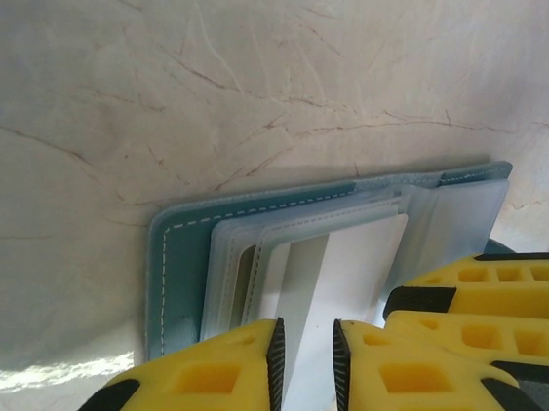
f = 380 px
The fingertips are 1 inch off the table.
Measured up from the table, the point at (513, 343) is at 2 inches.
